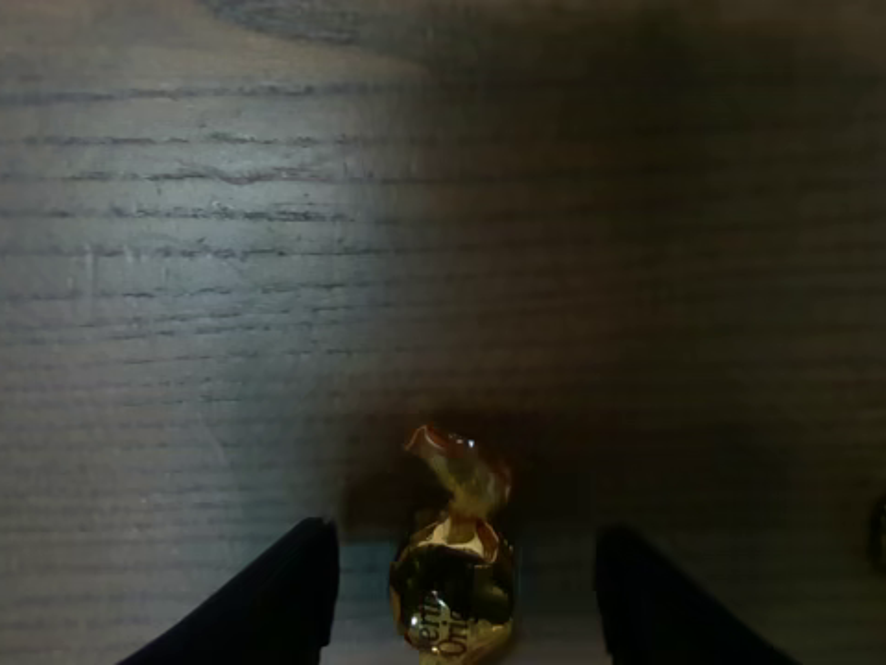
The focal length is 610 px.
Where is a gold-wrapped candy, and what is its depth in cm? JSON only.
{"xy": [451, 580], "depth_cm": 8.9}
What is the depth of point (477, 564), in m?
0.089
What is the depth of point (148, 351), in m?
0.097
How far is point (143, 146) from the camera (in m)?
0.090
